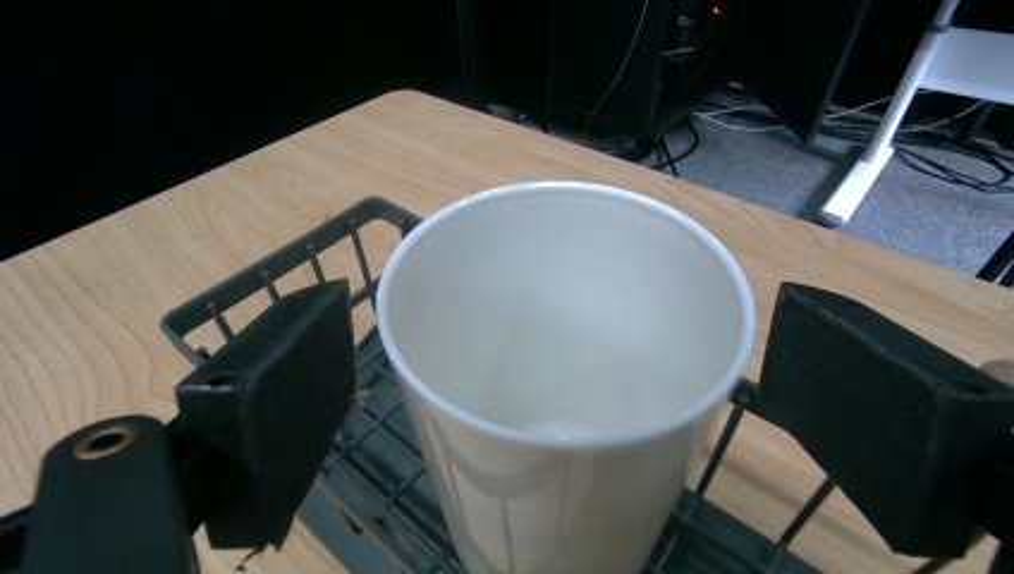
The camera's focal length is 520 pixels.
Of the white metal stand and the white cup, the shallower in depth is the white cup.
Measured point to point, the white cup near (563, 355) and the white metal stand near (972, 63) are 169.5cm apart.
